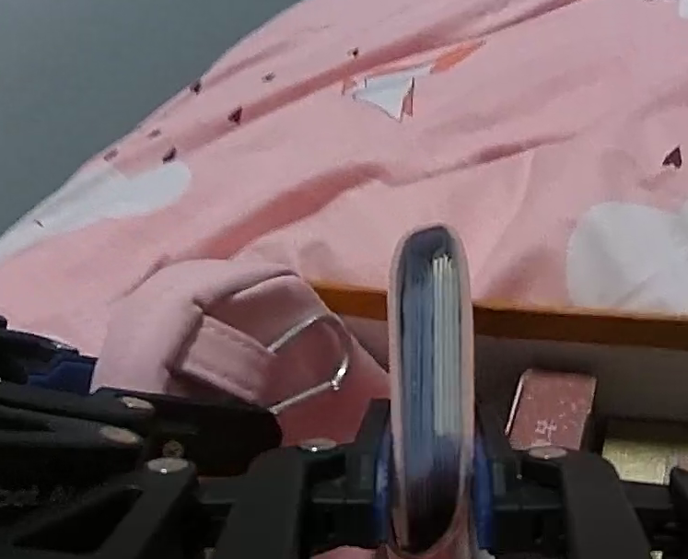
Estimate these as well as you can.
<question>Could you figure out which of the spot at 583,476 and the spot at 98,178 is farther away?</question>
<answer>the spot at 98,178</answer>
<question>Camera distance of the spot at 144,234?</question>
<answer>42.2 centimetres</answer>
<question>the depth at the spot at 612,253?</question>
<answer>30.4 centimetres</answer>
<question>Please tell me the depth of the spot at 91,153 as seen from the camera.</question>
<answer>148.5 centimetres</answer>
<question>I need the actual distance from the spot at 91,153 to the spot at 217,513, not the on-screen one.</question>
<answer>153.9 centimetres</answer>
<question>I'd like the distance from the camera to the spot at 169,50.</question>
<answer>161.2 centimetres</answer>
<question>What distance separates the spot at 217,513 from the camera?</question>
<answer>8.7 centimetres</answer>
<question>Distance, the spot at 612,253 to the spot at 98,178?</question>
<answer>42.9 centimetres</answer>
